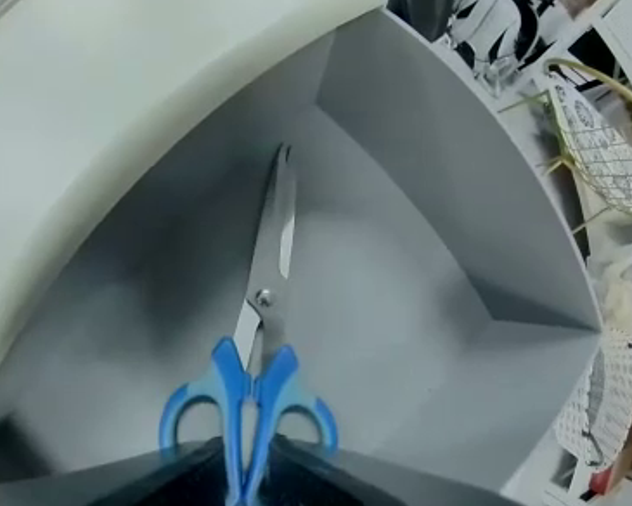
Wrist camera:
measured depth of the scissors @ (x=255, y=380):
9 cm.
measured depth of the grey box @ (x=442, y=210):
10 cm.
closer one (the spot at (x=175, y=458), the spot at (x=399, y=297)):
The spot at (x=175, y=458).
